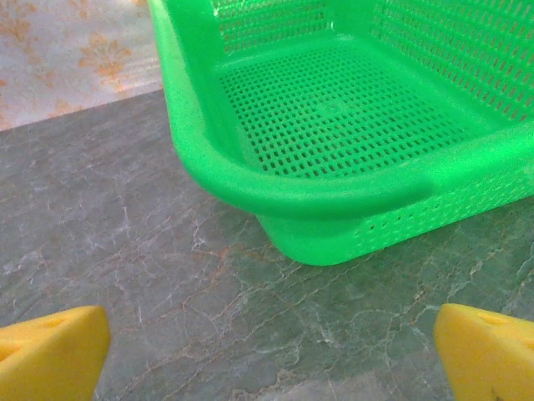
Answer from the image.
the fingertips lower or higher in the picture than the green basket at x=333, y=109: lower
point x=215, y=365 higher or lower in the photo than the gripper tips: lower
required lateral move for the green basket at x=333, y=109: right
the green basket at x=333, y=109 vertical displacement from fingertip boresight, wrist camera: 0.5 inches up
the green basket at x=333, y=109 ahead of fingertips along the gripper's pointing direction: 9.6 inches
